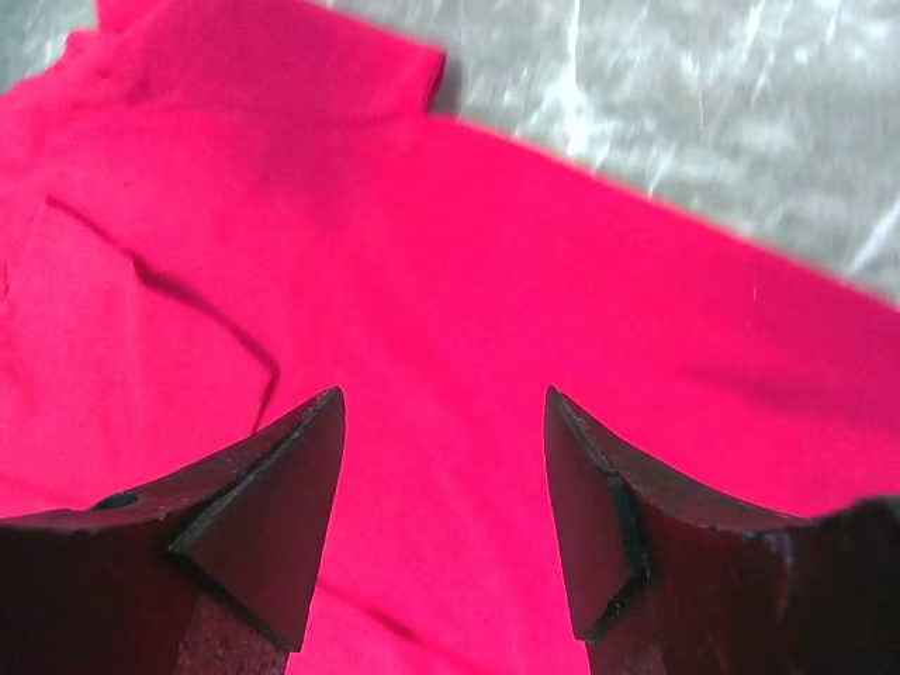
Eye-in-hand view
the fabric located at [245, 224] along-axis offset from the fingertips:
13.3 centimeters
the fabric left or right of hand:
left
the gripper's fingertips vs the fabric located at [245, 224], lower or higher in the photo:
lower
